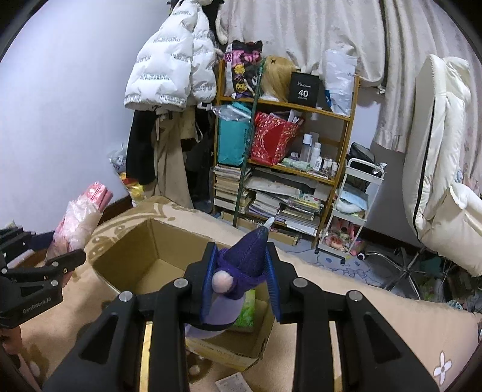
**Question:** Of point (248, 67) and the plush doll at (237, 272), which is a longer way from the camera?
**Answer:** I think point (248, 67).

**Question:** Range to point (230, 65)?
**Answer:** Roughly 74.4 centimeters from the viewpoint.

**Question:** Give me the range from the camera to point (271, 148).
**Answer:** 90.2 centimeters from the camera.

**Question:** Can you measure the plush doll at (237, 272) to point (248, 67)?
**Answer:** Roughly 97.1 centimeters in a straight line.

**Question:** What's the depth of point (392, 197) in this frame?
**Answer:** It's about 91.7 centimeters away.

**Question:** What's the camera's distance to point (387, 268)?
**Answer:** 85.4 centimeters or so.

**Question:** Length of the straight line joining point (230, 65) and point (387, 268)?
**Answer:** 149.4 centimeters

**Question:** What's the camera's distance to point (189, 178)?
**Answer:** 119.6 centimeters.

